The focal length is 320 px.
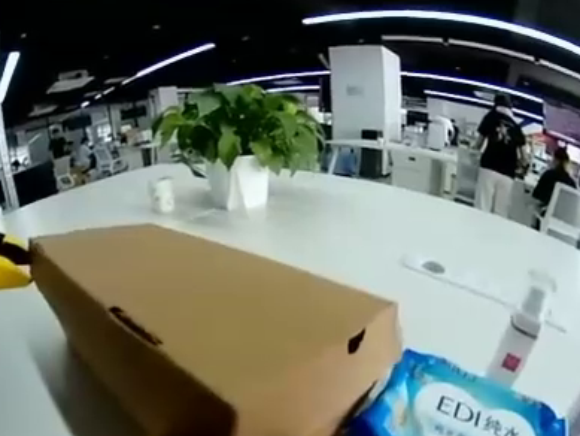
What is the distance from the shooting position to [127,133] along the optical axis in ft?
18.372

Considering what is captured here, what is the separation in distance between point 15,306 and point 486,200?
2983mm

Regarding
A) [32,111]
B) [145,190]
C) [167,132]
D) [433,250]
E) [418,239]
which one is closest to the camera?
[433,250]

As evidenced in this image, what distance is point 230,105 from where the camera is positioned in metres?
0.589

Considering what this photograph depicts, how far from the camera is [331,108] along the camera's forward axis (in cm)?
571.6

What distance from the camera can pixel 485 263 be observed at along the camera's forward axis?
1.636 ft

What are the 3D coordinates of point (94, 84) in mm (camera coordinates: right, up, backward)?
(-3801, 3114, -5303)

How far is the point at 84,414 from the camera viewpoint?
177mm

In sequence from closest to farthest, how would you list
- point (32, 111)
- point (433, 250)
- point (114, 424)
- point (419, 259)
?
point (114, 424) → point (419, 259) → point (433, 250) → point (32, 111)

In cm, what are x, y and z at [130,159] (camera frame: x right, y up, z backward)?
(-300.6, 129.7, -553.6)

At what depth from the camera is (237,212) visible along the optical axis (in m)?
0.708

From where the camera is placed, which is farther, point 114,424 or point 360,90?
point 360,90

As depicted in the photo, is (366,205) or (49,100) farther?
(49,100)

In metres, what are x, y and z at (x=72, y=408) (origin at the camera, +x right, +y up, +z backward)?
(-0.181, -0.153, -0.180)

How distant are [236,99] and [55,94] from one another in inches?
271.83

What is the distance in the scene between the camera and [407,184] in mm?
3109

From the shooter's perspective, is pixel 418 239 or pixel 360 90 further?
pixel 360 90

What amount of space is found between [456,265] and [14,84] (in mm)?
6663

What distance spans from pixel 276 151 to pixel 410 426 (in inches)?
23.12

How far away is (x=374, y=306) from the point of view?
14.9 cm

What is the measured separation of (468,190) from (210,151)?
288.2 cm

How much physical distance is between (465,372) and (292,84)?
695.9 cm

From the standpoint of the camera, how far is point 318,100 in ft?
20.166
